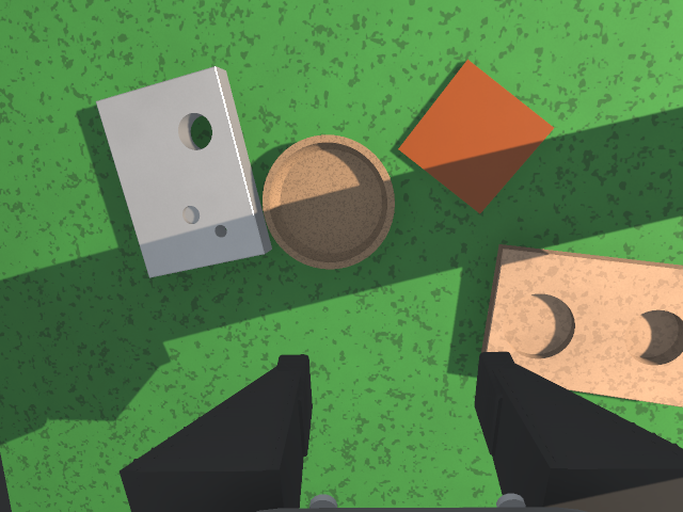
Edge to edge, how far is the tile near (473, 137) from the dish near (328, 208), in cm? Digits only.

1

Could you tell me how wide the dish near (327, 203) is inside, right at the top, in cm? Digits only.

6

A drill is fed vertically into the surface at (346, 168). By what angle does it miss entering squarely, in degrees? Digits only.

0

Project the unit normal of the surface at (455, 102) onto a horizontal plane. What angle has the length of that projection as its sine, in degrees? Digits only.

0

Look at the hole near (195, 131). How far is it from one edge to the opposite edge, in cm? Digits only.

2

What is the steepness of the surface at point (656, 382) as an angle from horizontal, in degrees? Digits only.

0

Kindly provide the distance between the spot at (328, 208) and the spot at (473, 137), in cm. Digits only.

8

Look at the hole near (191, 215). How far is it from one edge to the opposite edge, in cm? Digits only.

1

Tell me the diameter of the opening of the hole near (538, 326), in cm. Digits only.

3

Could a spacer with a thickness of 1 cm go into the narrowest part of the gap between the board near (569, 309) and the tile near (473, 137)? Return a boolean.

True

